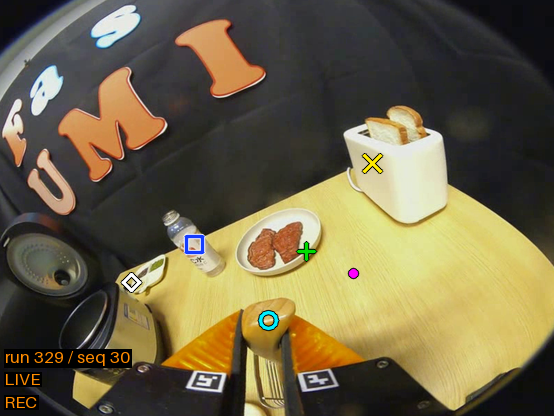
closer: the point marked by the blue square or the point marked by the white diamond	The point marked by the blue square.
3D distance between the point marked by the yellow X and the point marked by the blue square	39.0cm.
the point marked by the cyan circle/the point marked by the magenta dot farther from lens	The point marked by the magenta dot.
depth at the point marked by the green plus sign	38.2cm.
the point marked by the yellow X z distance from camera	34.9cm.
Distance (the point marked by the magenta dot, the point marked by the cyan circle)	25.0cm.
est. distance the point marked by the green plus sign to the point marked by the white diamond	70.1cm.
